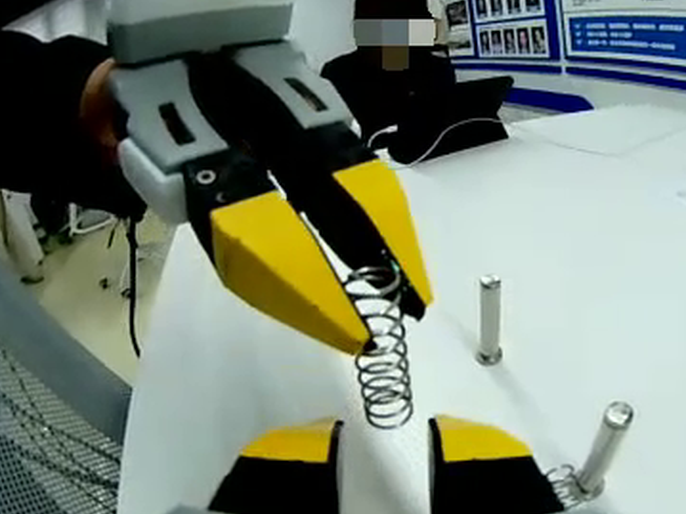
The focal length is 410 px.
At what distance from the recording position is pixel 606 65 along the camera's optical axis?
6.404 feet

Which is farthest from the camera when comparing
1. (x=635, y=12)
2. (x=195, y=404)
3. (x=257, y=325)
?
(x=635, y=12)

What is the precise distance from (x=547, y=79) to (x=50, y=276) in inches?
163.16

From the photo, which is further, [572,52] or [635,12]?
[572,52]

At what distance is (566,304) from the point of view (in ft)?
0.834

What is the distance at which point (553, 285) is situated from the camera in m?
0.278

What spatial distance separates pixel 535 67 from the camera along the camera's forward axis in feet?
8.594

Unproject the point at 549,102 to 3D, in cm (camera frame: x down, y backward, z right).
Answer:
(-118.6, -263.9, 157.2)

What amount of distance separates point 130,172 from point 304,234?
0.063m

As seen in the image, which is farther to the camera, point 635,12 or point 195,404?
point 635,12

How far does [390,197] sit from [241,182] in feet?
0.140

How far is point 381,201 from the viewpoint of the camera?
0.373 ft

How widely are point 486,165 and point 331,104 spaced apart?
477 millimetres

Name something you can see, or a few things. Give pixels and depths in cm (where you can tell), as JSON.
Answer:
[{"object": "pins", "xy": [490, 320], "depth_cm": 21.1}, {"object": "spring", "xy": [381, 350]}]

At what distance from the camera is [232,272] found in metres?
0.103

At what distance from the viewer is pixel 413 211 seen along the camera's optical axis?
1.481ft

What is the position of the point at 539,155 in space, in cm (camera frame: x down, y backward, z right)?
(-15.7, -56.4, 30.7)

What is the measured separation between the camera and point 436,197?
1.560ft
